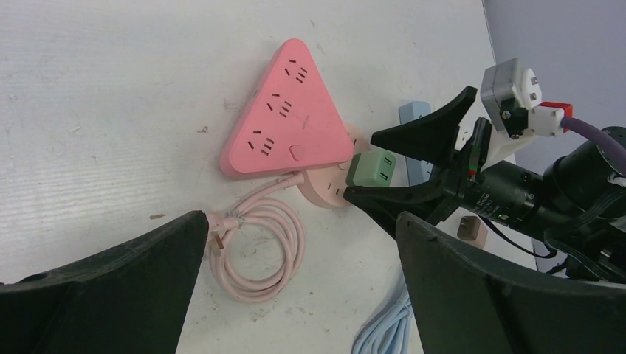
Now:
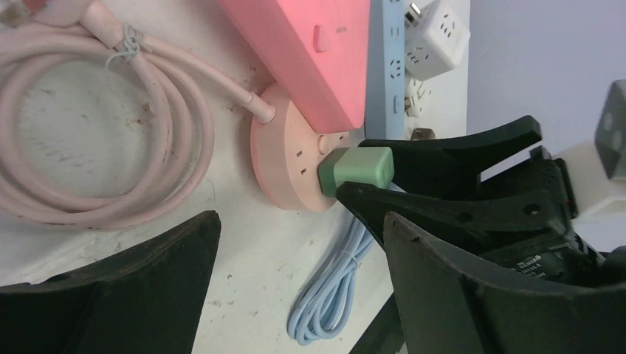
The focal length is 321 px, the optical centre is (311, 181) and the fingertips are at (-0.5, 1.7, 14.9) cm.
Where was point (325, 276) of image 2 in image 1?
[382, 317]
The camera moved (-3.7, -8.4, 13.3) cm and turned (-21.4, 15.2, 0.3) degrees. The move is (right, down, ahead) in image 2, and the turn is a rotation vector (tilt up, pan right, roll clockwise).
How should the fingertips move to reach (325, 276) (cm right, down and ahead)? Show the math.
Same point in image 1: (382, 317)
Lens distortion: small
Without the rotation = (382, 317) rotated by (21.4, -15.2, -0.3) degrees = (293, 188)
Parallax in y = 188 - 276 = -88 px
Pixels from centre = 188 - 181 = 7 px
Depth = (focal length * move down - pixels from centre * move ahead) / parallax = (321 * (-8.4) - 7 * 13.3) / (-88) = (-2696.4 - 93.1) / (-88) = -2789.5 / (-88) = 31.7 cm
Right of the camera = (x - centre x) * depth / focal length = (325 - 311) * 31.7 / 321 = 1.4 cm
Down from the camera = (y - centre y) * depth / focal length = (276 - 181) * 31.7 / 321 = 9.4 cm
From the fingertips = (right, down, depth) - fingertips = (1.4, 9.4, 31.7) - (-0.5, 1.7, 14.9) = (1.9, 7.7, 16.8) cm
Between the fingers? no
